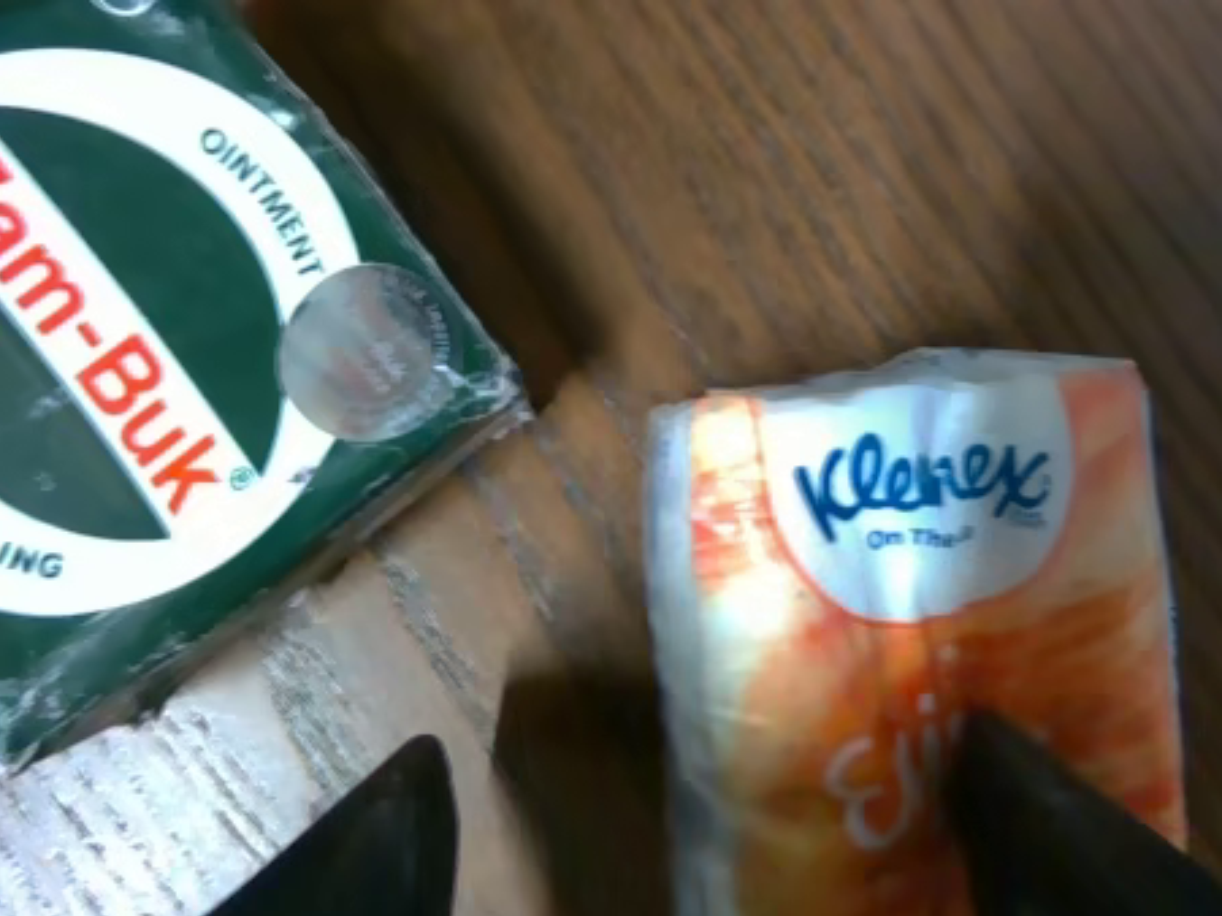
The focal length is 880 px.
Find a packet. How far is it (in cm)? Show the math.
Pixel: (911, 551)
Edges: (665, 685), (1172, 642)
Span in the image = sqrt((1172 - 665)^2 + (685 - 642)^2) = 509 px
Actual span: about 5.1 cm
Distance from the camera = focal length * actual span / span in the image = 880 * 5.1 / 509 = 8.8 cm
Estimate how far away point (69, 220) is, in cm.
8.5
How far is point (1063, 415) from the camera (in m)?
0.085
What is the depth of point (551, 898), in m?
0.107
